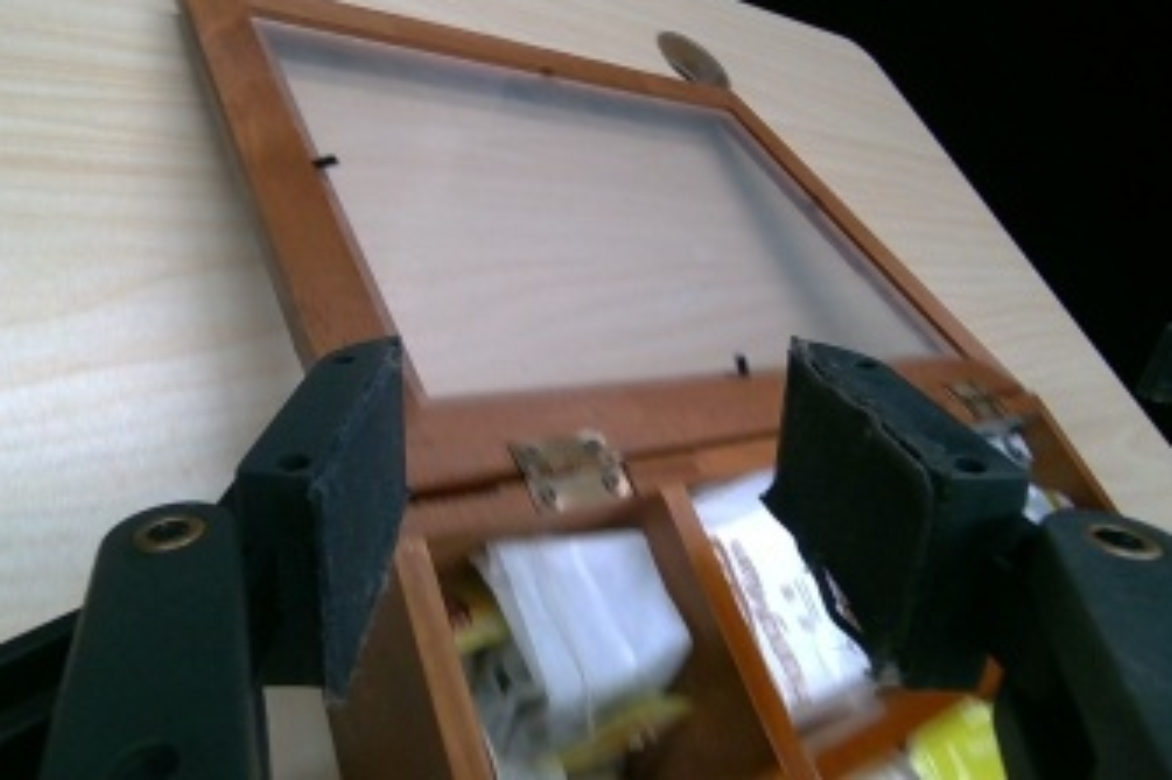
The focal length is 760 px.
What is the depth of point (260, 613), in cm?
7.1
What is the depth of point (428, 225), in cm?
24.4
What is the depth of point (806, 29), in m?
0.54
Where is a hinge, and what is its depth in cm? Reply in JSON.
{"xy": [572, 466], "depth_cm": 15.4}
